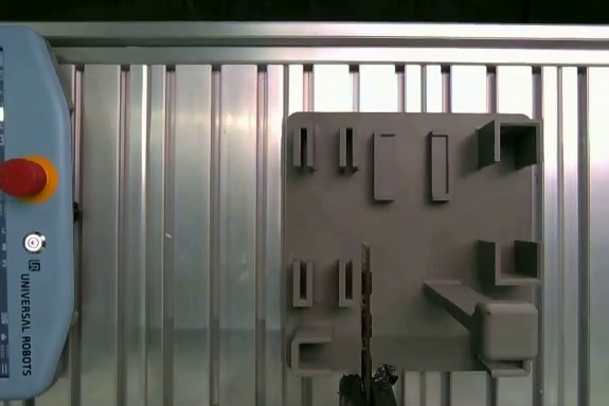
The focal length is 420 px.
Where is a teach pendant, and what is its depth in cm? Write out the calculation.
Position in the image: (32, 212)
Edges: (37, 34), (37, 395)
Size in the image = 395 - 34 = 361 px
True size: about 28.5 cm
Distance from the camera = focal length * true size / size in the image = 420 * 28.5 / 361 = 33.2 cm
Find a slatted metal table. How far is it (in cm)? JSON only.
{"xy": [191, 276], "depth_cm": 35.6}
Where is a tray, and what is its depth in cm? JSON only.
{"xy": [413, 223], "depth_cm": 35.0}
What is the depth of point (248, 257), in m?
0.356
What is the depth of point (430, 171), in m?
0.346
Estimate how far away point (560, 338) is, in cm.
35.4
